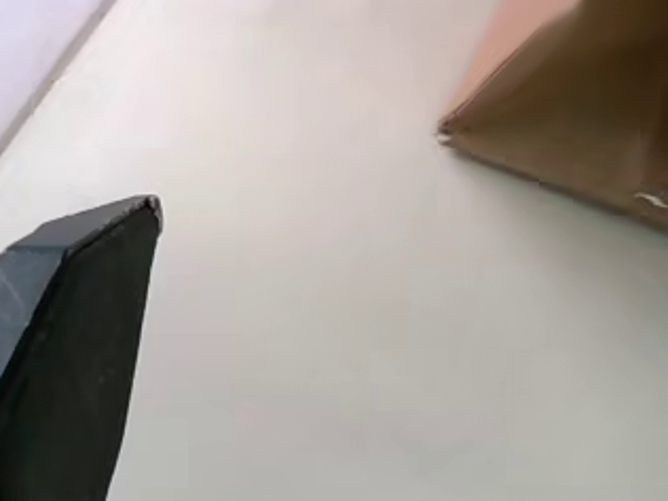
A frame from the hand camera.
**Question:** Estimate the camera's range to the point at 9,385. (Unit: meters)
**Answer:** about 0.065 m

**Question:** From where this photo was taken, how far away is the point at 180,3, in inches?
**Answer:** about 10.4 in

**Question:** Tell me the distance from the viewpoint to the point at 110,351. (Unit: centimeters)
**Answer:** about 8.5 cm

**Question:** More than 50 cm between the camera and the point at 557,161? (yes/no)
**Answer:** no

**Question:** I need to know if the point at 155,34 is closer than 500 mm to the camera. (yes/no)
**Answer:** yes

